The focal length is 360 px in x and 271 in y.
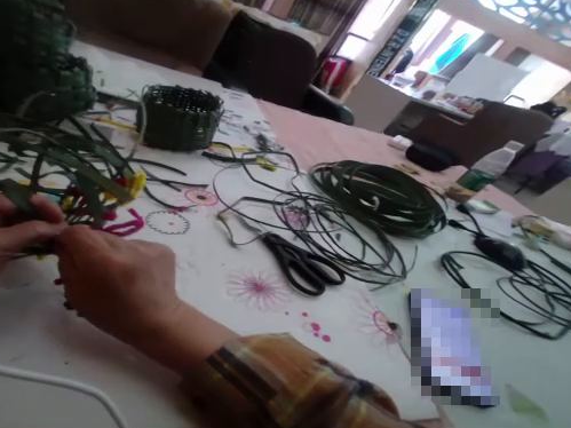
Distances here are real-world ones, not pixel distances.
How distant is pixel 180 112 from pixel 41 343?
0.468 metres

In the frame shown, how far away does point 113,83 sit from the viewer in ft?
2.406

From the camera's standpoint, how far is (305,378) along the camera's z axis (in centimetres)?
24.8

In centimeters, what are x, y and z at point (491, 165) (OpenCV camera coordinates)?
(48.9, -15.6, 94.1)

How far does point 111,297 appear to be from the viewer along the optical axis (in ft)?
0.735

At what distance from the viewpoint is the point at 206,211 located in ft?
1.608

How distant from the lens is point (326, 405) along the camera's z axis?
23.8cm

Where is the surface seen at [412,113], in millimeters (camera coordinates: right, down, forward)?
(1258, -1354, 3837)

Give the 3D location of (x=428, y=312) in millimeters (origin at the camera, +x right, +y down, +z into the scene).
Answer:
(179, 166, 486)

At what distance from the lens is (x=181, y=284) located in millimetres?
366

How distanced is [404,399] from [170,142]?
0.558m

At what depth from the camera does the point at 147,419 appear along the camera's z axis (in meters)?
0.240

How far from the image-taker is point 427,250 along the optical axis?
2.200 feet

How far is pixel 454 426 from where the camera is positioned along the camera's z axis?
0.357 m

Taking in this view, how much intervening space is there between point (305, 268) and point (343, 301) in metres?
0.067
